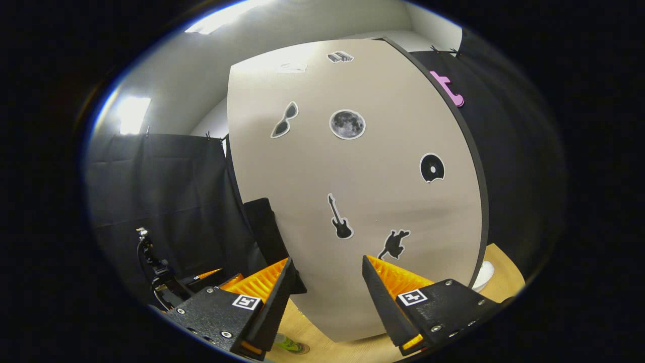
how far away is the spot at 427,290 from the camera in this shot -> 6.1 cm.
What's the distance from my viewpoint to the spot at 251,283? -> 8.2 cm.
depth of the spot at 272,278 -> 9.6 cm.
